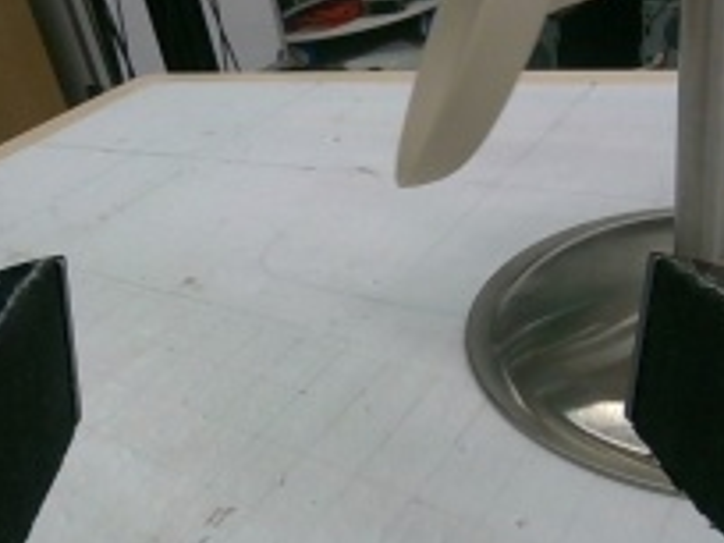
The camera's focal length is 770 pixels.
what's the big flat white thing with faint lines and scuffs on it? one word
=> table
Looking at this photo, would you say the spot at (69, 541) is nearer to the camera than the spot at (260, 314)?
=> yes
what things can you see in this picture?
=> white tabletop, round shiny base, upright pole, beige utensil, black gripper jaws, cluttered shelves
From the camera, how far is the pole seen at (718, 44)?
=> ~20.4 cm
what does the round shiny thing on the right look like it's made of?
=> metal, probably stainless steel
